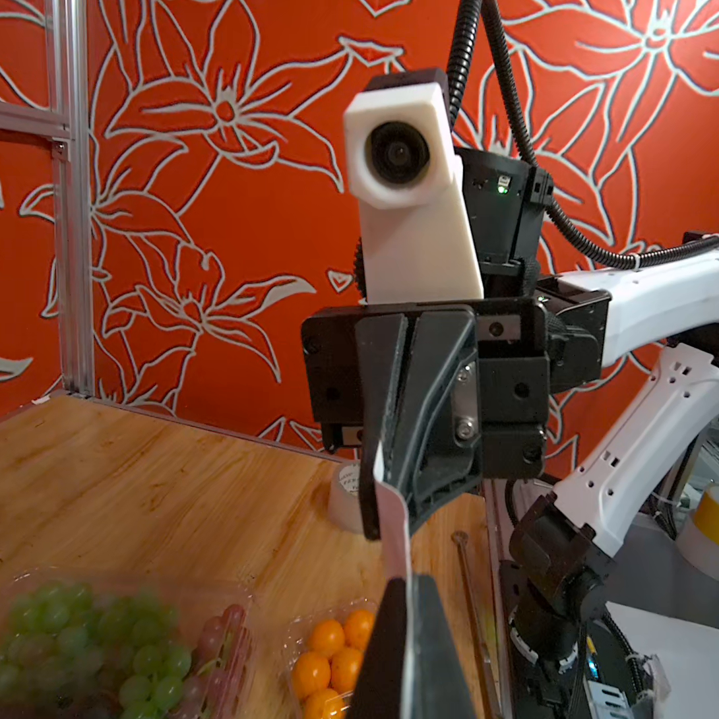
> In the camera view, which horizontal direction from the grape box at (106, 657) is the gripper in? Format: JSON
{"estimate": "right"}
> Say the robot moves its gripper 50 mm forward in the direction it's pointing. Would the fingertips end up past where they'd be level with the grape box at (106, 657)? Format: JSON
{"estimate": false}
